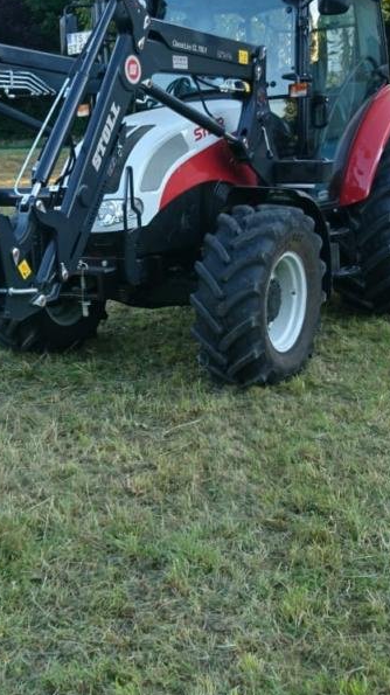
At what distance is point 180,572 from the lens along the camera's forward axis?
318 cm

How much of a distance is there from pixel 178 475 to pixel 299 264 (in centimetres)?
179

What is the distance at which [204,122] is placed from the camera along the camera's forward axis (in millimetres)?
5217

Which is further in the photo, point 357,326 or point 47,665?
point 357,326

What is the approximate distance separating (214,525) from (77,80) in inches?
88.1

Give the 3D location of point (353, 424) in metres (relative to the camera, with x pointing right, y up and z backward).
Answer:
(0.71, -0.35, -4.57)

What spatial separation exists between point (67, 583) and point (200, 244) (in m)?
2.84

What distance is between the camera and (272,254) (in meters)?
4.94

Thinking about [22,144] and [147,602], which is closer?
[147,602]

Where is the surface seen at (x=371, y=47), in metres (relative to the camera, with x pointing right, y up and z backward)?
(1.19, 2.04, -6.66)

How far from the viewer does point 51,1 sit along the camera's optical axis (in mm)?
32234

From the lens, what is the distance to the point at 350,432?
4.45m

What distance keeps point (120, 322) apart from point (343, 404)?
2.33 m

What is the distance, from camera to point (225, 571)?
10.6 ft

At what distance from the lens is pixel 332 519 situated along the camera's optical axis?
358 cm

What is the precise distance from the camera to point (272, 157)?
5.90 meters

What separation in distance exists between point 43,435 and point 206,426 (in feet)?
2.44

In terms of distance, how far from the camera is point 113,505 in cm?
369

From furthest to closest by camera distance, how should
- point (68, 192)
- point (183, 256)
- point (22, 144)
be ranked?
1. point (22, 144)
2. point (183, 256)
3. point (68, 192)

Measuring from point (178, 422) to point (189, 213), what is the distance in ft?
4.41

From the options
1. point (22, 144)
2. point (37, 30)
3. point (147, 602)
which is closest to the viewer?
point (147, 602)

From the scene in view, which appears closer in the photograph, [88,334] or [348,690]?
[348,690]

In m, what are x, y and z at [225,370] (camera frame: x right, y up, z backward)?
(0.15, -0.11, -4.94)
